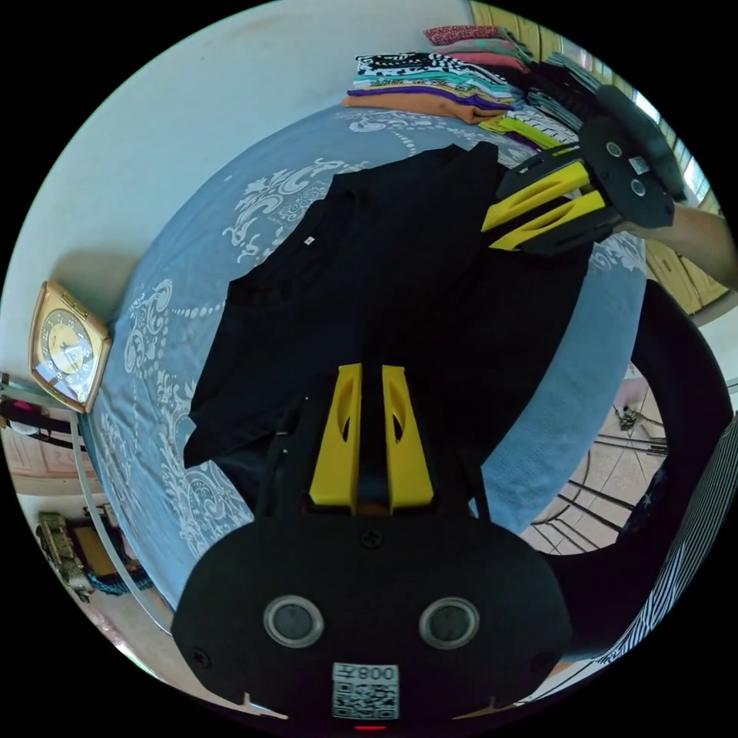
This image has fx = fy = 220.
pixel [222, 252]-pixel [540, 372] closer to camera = pixel [540, 372]
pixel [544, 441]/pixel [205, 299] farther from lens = pixel [205, 299]
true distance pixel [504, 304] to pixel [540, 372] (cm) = 10.9
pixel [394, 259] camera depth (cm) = 29.0
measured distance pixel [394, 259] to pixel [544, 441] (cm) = 34.0
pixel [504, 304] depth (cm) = 26.4
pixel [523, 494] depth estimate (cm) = 23.1
